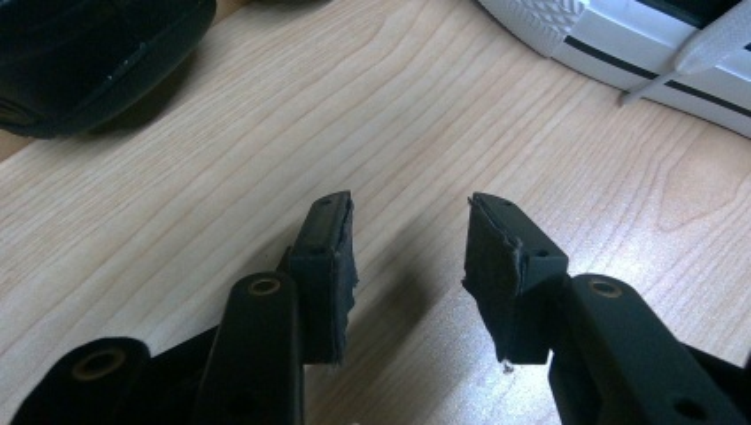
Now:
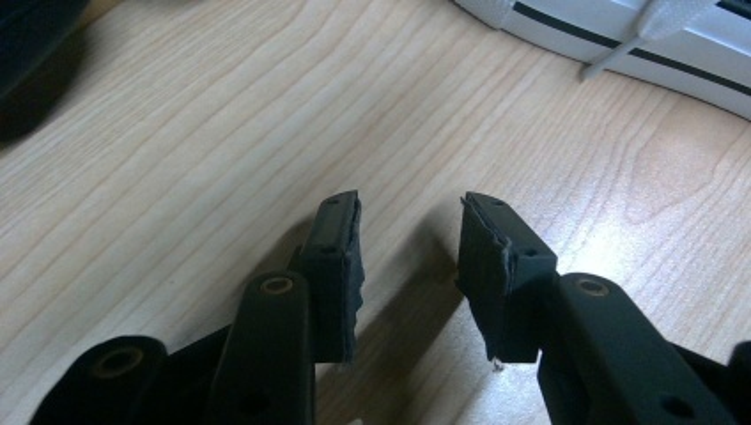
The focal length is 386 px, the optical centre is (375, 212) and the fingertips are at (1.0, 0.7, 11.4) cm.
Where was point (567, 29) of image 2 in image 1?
[612, 61]
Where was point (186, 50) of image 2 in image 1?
[280, 60]
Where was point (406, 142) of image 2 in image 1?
[467, 150]
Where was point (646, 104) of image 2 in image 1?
[677, 129]
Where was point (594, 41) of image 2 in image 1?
[634, 73]
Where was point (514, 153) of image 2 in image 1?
[560, 164]
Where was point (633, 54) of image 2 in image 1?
[668, 85]
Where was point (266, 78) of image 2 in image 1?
[348, 88]
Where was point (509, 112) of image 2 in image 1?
[556, 129]
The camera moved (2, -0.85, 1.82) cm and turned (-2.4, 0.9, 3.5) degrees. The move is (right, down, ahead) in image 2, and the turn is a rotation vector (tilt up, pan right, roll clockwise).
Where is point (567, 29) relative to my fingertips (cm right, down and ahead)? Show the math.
Match in image 1: (612, 61)
Lens distortion: small
Without the rotation = (612, 61) rotated by (2.4, -0.9, -3.5) degrees = (598, 29)
Disparity in x = 598 - 567 = 31 px
Pixels from centre = 598 - 375 = 223 px
Depth = (focal length * move right - pixels from centre * move ahead) / disparity = (386 * 2 - 223 * 1.82) / 31 = (772 - 405.86) / 31 = 366.14 / 31 = 11.8 cm
Right of the camera = (x - centre x) * depth / focal length = (567 - 375) * 11.8 / 386 = 5.9 cm
Down from the camera = (y - centre y) * depth / focal length = (29 - 212) * 11.8 / 386 = -5.6 cm
From the fingertips = (right, down, depth) - fingertips = (5.9, -5.6, 11.8) - (1.0, 0.7, 11.4) = (4.9, -6.3, 0.4) cm
Would closing now pinch that exact spot? no
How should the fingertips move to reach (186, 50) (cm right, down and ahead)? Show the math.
Match in image 1: (280, 60)
Lens distortion: small
Without the rotation = (280, 60) rotated by (2.4, -0.9, -3.5) degrees = (262, 47)
Disparity in x = 262 - 186 = 76 px
Pixels from centre = 262 - 375 = -113 px
Depth = (focal length * move right - pixels from centre * move ahead) / disparity = (386 * 2 - (-113) * 1.82) / 76 = (772 - (-205.66)) / 76 = 977.66 / 76 = 12.9 cm
Right of the camera = (x - centre x) * depth / focal length = (186 - 375) * 12.9 / 386 = -6.3 cm
Down from the camera = (y - centre y) * depth / focal length = (50 - 212) * 12.9 / 386 = -5.4 cm
From the fingertips = (right, down, depth) - fingertips = (-6.3, -5.4, 12.9) - (1.0, 0.7, 11.4) = (-7.3, -6.1, 1.5) cm
Would closing now pinch that exact spot? no
